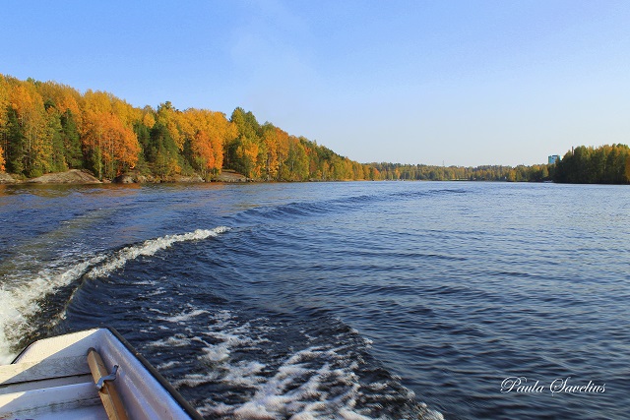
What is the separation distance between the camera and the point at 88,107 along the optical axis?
246 ft

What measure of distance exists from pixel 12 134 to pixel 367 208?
56.2 meters

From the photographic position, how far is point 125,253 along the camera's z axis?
1160 cm

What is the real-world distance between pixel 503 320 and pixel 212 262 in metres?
8.43

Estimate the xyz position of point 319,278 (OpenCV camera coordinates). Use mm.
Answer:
(120, 1863, 10023)

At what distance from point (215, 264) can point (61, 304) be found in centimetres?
471

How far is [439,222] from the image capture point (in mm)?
22219

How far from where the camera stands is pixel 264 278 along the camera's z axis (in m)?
10.2

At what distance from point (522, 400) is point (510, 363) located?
37.2 inches

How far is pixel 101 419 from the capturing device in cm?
319

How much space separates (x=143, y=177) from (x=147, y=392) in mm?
77169

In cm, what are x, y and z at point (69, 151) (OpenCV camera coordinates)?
(-4290, -1014, 6475)

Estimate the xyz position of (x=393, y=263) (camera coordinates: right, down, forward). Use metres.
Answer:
(2.48, 1.68, 11.75)

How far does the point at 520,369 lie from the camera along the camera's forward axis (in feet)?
17.6

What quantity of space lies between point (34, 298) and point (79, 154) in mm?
70569

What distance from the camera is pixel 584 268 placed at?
450 inches

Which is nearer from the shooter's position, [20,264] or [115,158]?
[20,264]

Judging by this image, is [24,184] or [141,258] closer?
[141,258]

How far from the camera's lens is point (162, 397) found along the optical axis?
2.56m

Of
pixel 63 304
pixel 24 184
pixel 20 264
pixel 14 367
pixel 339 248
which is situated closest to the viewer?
pixel 14 367

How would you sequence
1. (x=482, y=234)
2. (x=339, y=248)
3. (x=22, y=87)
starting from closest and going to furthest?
(x=339, y=248) → (x=482, y=234) → (x=22, y=87)

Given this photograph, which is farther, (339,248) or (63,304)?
(339,248)

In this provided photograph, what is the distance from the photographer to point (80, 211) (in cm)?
2072
